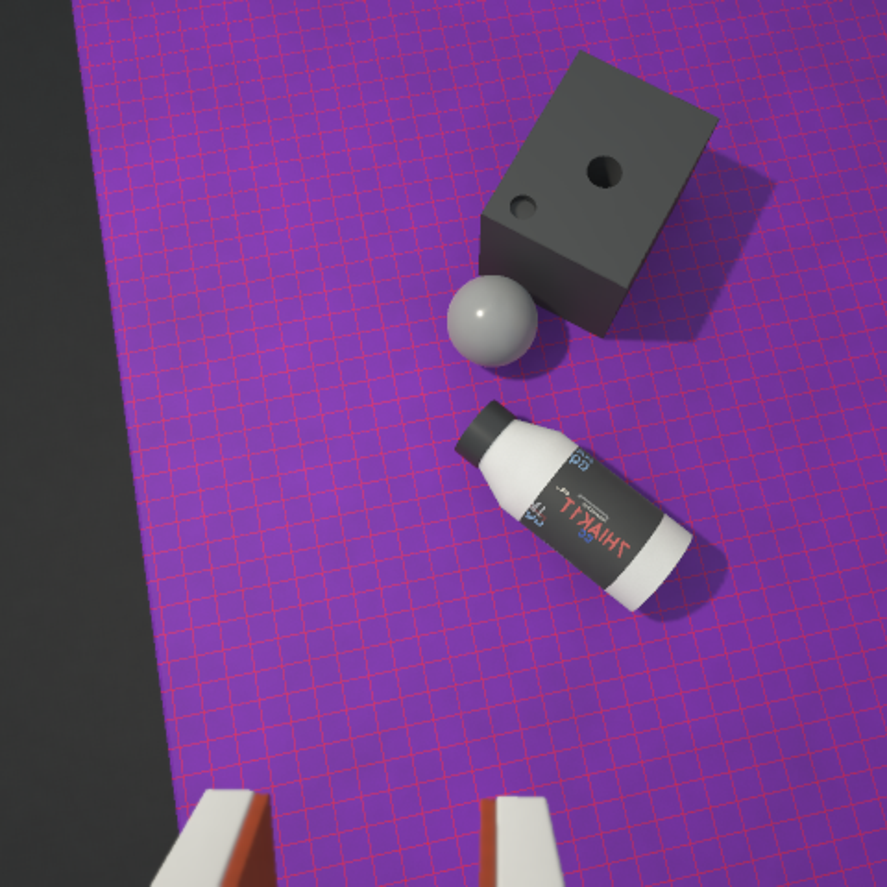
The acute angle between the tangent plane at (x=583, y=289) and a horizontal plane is 90°.
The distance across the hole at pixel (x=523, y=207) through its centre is 12mm.
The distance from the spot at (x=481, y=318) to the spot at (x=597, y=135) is 95mm.
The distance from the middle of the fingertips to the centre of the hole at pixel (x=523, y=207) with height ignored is 204mm.
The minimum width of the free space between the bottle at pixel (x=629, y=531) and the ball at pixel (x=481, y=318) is 18mm.
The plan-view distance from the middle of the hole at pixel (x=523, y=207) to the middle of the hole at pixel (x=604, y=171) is 40mm.
